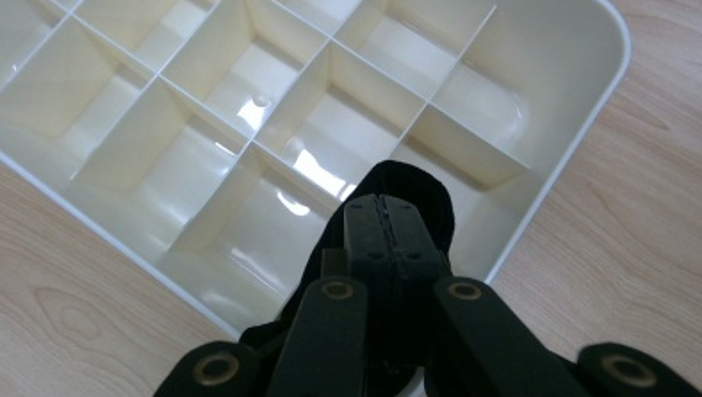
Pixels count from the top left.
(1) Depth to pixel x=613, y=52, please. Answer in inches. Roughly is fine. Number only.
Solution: 6
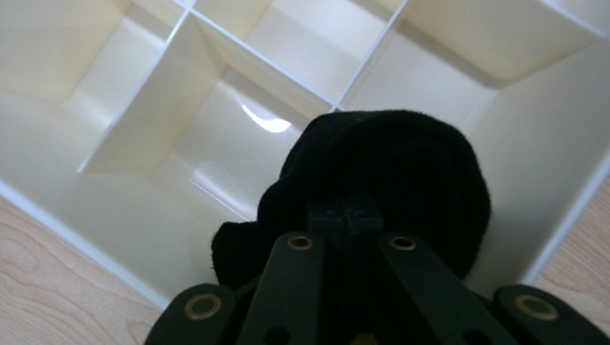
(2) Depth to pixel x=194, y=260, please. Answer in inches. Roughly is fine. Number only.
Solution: 3
